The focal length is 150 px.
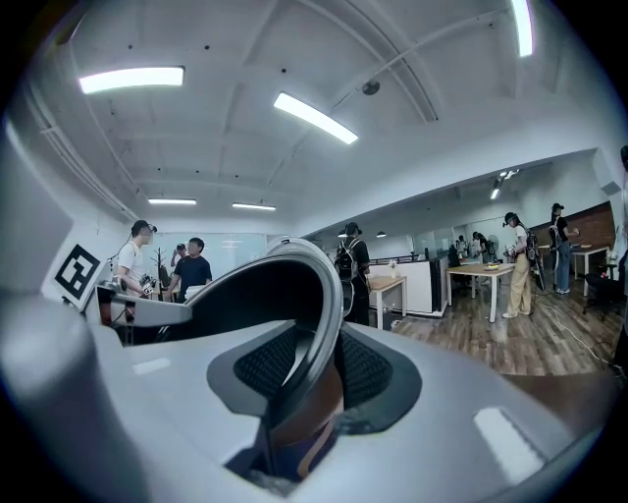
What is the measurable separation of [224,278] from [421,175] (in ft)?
9.77

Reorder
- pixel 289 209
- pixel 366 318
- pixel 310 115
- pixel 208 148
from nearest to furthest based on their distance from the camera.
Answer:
pixel 310 115 < pixel 366 318 < pixel 208 148 < pixel 289 209

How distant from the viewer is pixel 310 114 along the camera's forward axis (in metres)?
1.34

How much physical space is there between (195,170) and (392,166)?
4.77 meters

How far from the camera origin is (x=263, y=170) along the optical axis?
11.889ft

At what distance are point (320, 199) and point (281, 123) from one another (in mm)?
2294

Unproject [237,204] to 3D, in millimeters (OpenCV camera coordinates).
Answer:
(-2181, -1217, 3651)

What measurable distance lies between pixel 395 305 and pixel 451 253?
2.01 meters

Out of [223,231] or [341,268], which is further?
[223,231]

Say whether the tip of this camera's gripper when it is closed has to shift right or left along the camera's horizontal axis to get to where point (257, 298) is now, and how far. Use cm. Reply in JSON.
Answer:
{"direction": "left", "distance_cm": 7.0}

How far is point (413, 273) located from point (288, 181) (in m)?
4.01

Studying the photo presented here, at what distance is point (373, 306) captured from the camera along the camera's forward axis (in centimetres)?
285.2

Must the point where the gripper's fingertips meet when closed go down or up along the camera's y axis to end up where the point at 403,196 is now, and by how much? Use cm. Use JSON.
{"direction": "up", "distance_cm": 100.3}

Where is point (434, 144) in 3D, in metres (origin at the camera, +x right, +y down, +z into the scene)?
(1.949, -1.762, 1.797)

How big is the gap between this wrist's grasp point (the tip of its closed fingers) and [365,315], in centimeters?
198.2

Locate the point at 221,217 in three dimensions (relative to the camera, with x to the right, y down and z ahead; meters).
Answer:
(-3.295, -1.088, 4.460)

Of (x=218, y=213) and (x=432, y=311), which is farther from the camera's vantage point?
(x=218, y=213)

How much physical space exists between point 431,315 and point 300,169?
4.33 meters

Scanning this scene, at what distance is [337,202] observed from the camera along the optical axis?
374.2cm

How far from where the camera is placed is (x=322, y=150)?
3.03 meters

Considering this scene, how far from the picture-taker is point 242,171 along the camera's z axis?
351.8 centimetres

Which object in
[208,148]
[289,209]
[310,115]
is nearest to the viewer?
[310,115]

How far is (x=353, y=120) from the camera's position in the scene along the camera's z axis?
2099 mm

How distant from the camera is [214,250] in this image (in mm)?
4249

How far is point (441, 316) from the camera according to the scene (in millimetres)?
1860

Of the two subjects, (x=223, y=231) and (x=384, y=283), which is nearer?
(x=384, y=283)

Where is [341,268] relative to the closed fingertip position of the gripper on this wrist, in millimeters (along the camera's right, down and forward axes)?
(324, 202, 1853)
